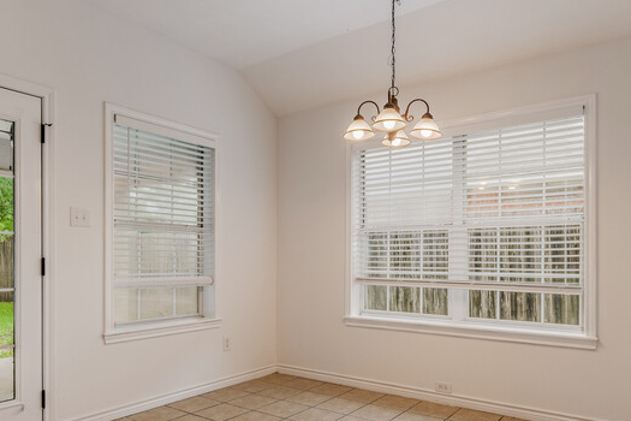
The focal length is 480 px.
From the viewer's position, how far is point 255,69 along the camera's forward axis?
4.56 meters

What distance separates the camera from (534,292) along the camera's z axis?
3.44 m

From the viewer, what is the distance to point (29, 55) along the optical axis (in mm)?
3236

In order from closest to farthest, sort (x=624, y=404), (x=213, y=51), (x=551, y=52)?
(x=624, y=404) < (x=551, y=52) < (x=213, y=51)

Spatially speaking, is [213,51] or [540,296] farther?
[213,51]

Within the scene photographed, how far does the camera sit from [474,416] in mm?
3372

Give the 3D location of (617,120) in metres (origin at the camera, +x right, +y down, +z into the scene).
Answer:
(1.99, -0.58, 3.14)

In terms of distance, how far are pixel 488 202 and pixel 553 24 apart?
1261 millimetres

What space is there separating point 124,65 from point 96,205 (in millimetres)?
1065

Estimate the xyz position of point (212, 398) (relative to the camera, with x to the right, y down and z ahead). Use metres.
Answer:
(-0.86, 1.58, 3.91)

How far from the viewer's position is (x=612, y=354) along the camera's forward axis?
2998 millimetres

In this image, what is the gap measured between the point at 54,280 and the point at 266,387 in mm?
1980

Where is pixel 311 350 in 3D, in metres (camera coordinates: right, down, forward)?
(-0.03, 1.37, 4.56)

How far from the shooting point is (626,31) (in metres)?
3.13

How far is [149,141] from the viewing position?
3.96 m

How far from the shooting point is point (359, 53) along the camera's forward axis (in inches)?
159

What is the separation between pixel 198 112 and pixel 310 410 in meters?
2.64

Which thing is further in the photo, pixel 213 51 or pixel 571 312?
pixel 213 51

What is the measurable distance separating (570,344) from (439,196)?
4.94 feet

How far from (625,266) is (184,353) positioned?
3355 millimetres

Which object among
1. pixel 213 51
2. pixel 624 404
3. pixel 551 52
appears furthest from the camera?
pixel 213 51

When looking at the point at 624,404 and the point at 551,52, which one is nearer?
the point at 624,404

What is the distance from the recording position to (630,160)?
121 inches
